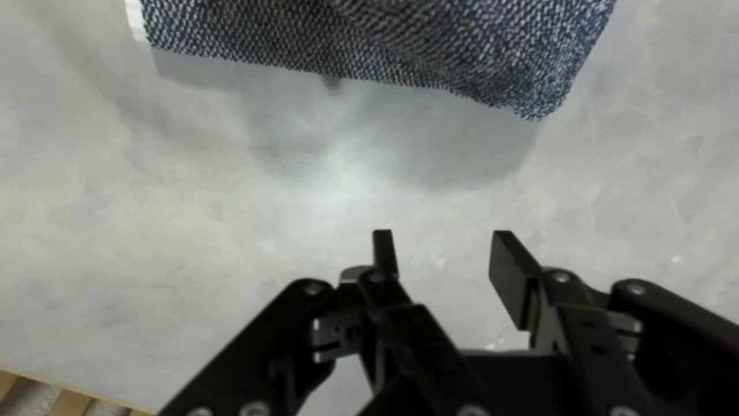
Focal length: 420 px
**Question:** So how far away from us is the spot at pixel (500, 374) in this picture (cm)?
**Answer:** 8.9cm

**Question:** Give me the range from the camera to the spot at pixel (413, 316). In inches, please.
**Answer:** 3.9in

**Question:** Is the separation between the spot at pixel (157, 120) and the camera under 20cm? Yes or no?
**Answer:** No

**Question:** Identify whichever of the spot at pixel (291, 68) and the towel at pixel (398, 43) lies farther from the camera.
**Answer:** The spot at pixel (291, 68)

